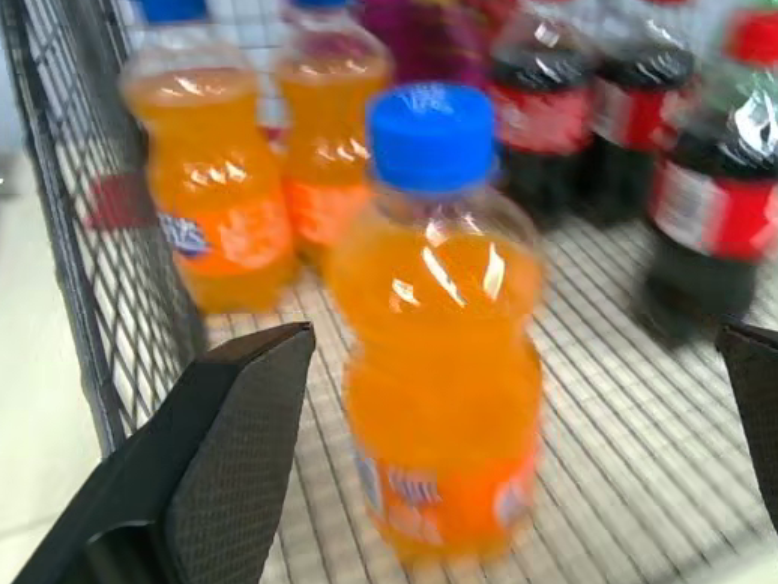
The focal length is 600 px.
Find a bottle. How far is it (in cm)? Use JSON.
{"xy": [436, 270], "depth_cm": 14.1}
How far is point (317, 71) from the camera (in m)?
0.277
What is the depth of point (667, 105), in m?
0.336
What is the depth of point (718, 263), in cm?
26.5
